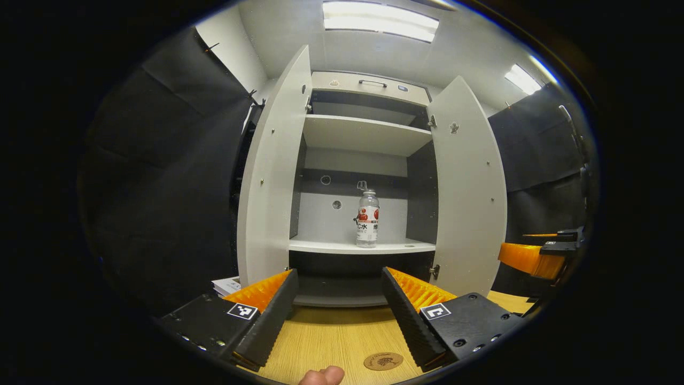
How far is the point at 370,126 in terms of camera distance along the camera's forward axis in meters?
0.528

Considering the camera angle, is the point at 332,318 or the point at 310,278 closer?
the point at 332,318

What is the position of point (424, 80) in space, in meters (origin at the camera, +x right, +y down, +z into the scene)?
(1.043, -1.643, 1.502)

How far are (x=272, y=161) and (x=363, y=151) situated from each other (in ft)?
1.790

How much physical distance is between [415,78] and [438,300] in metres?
2.399

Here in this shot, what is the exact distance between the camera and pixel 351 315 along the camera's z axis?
48.3cm

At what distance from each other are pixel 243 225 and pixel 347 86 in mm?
630

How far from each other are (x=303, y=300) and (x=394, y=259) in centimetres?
45.9

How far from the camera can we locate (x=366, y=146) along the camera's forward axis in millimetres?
689

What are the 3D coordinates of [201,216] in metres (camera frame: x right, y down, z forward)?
(-0.662, 0.114, 0.601)

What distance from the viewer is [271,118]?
220 millimetres

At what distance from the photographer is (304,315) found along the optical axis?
1.500 feet

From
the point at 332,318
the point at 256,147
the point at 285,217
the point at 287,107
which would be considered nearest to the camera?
the point at 256,147

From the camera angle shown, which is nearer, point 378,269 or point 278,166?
point 278,166

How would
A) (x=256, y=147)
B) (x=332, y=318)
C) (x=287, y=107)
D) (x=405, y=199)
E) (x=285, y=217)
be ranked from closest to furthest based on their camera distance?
1. (x=256, y=147)
2. (x=287, y=107)
3. (x=285, y=217)
4. (x=332, y=318)
5. (x=405, y=199)

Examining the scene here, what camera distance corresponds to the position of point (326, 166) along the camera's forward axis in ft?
2.389

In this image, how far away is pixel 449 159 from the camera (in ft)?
1.435

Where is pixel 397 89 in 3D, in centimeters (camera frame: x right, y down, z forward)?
(22.6, -48.4, 54.1)

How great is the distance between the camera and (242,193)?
0.596 feet

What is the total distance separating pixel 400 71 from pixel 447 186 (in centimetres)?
195.8

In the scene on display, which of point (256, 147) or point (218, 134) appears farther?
point (218, 134)

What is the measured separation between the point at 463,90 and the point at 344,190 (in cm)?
63.0

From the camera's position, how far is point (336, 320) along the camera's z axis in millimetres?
445
